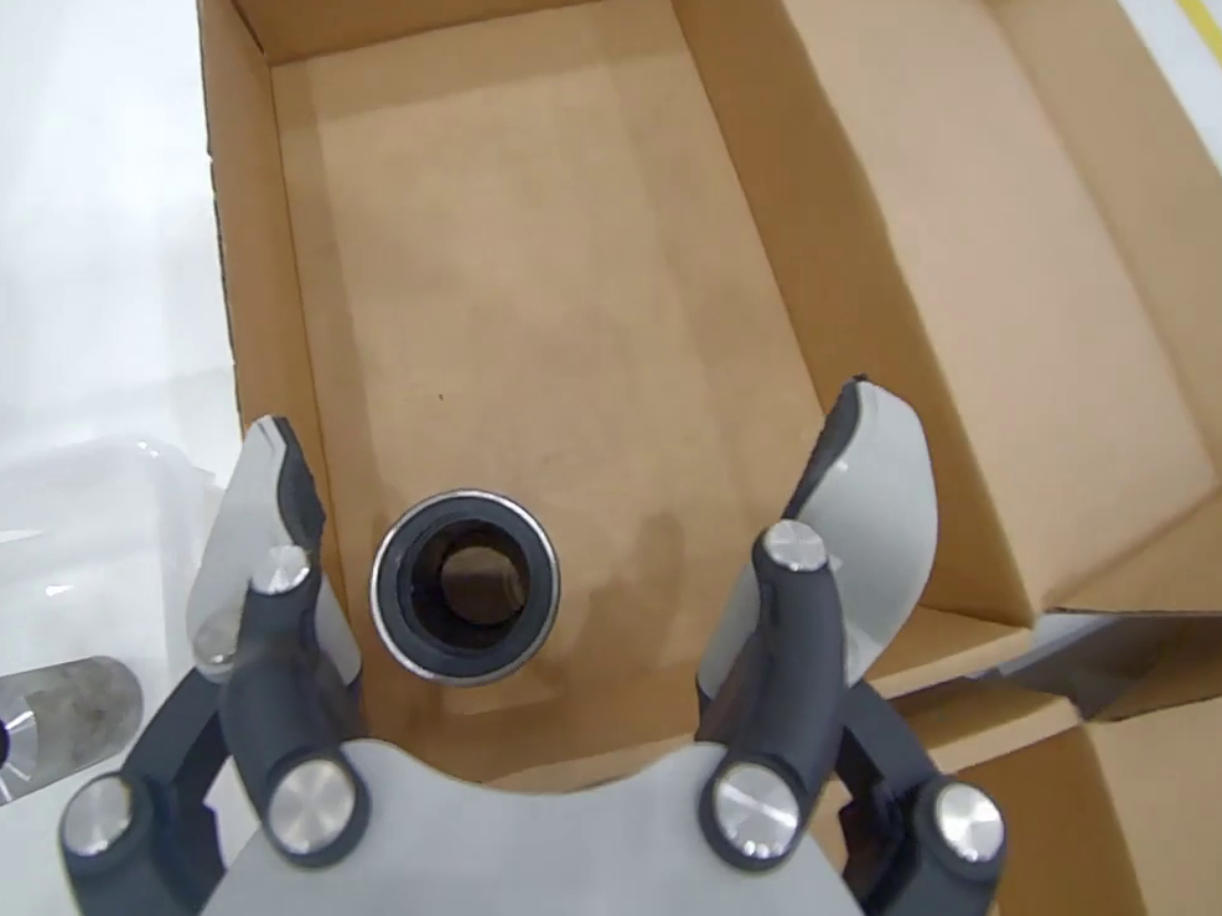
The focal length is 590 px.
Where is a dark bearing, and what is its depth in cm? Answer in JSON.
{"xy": [467, 572], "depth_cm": 21.6}
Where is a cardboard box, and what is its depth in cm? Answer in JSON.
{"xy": [584, 166], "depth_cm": 26.4}
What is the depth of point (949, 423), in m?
0.174
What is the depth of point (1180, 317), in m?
0.257
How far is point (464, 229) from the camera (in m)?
0.256
